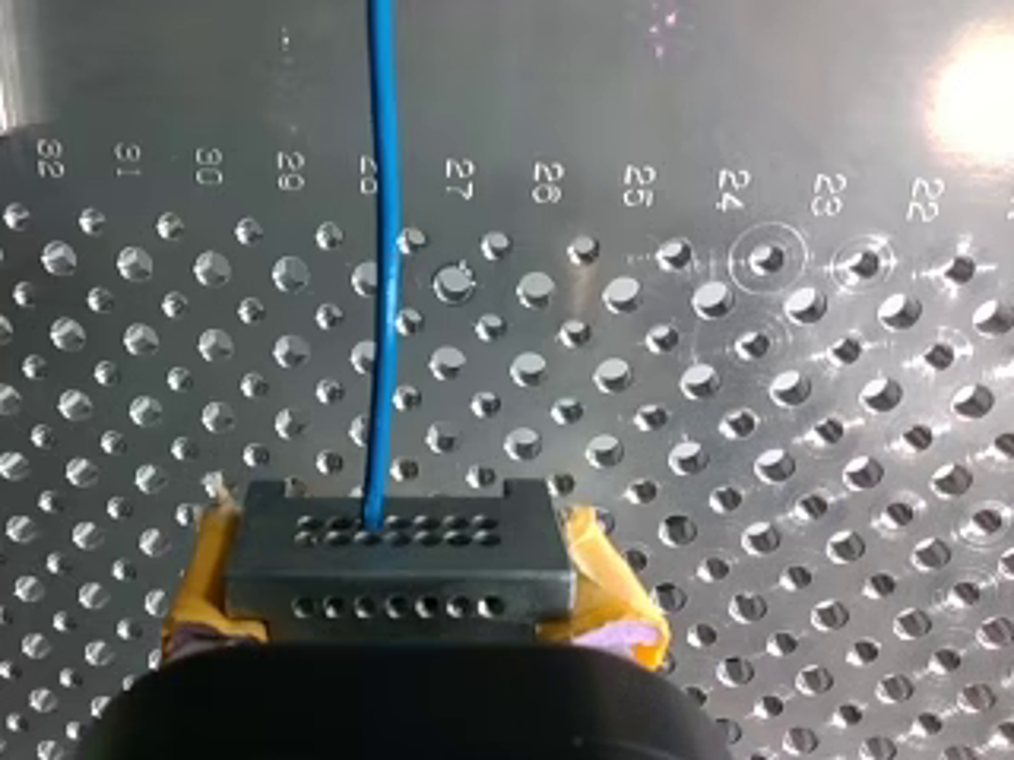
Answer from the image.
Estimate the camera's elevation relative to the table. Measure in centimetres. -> 22.3 centimetres
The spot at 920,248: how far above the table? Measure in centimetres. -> 0.0 centimetres
